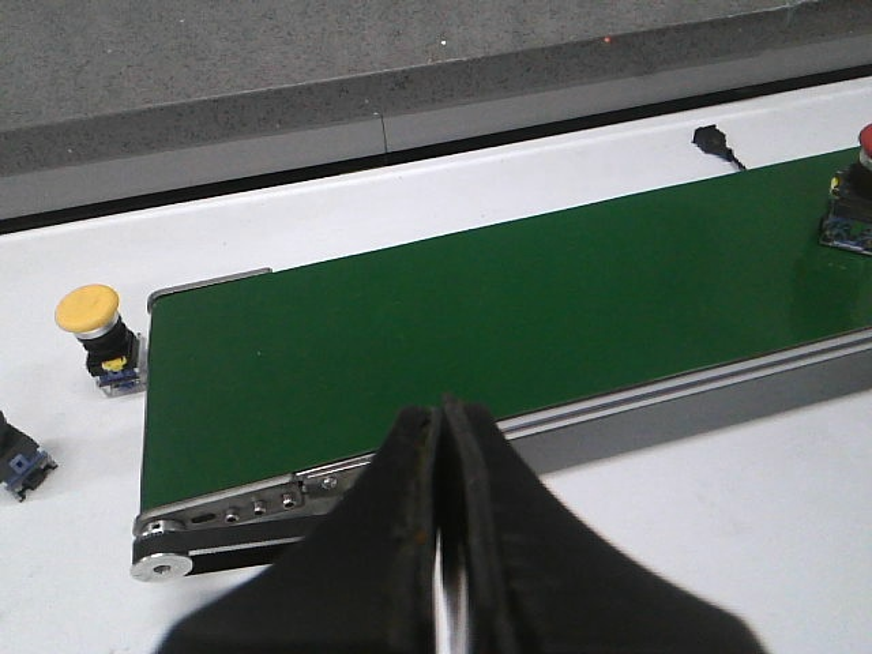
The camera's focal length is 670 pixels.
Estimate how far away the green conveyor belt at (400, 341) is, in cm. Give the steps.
True size ≈ 41.9 cm
Edges: (148, 405), (815, 236)
Size in pixels = √((815 − 148)² + (405 − 236)²) = 688 px
Distance from the camera = focal length × true size / size in pixels = 670 × 41.9 / 688 = 40.8 cm
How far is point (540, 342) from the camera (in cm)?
38.9
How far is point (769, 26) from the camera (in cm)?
60.0
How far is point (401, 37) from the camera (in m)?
0.59
